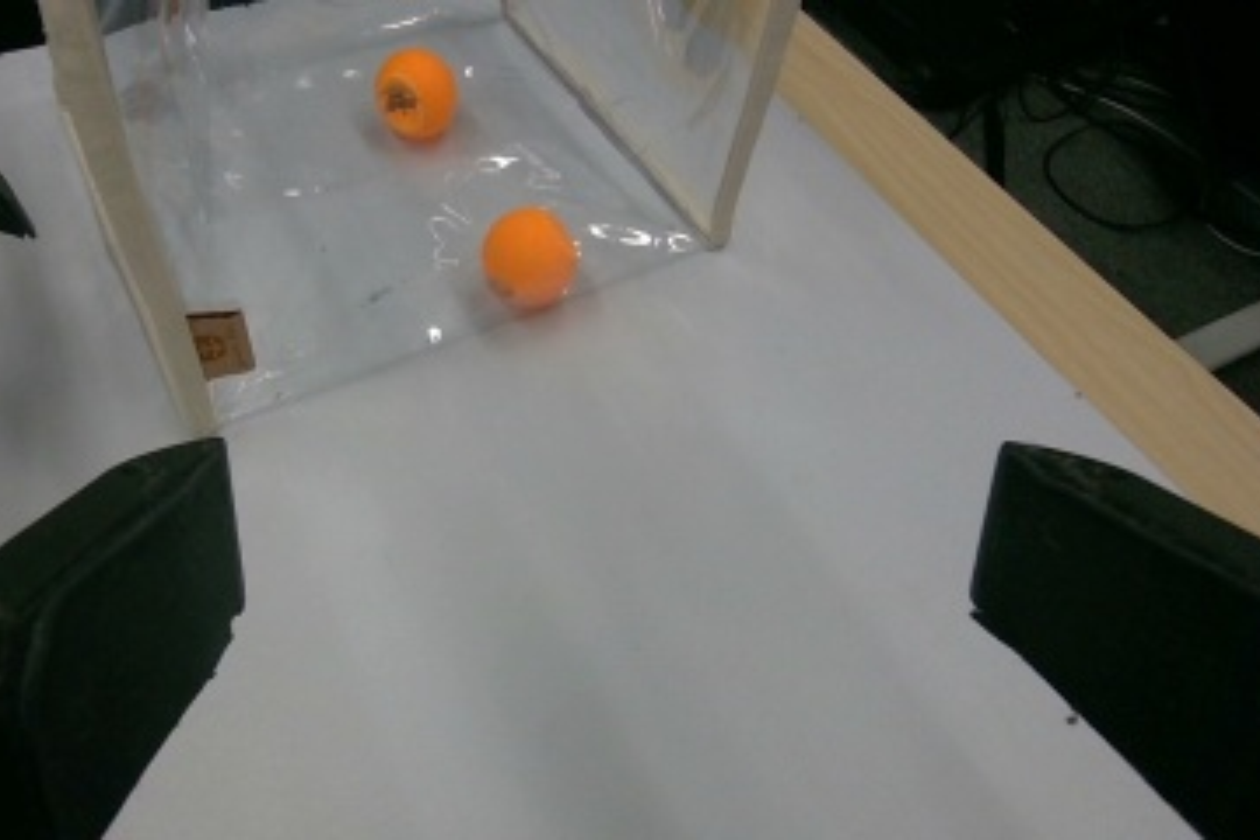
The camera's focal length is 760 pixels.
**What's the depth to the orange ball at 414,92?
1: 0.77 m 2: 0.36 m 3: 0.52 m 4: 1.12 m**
2: 0.36 m

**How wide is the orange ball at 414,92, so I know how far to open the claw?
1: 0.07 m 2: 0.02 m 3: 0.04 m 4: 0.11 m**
3: 0.04 m

